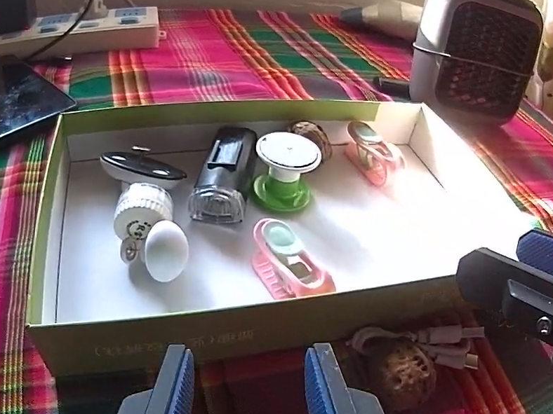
Query: How wide do my fingers need to spread to hold the white bulb at pixel (x=164, y=249), in mm? A rough figure will do.
Result: 20mm
Query: Along the viewing direction, how far away is the white bulb at pixel (x=164, y=249), in mm? A rough figure will do.
Result: 179mm
